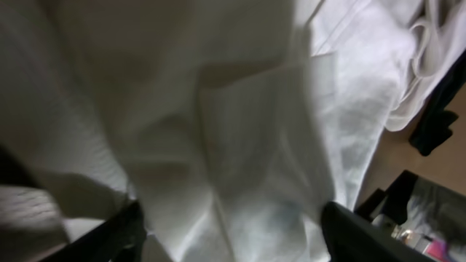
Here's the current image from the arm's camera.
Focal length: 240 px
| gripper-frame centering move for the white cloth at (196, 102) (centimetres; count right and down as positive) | -1.4, -4.1 |
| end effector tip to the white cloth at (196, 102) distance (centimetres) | 4.7 |
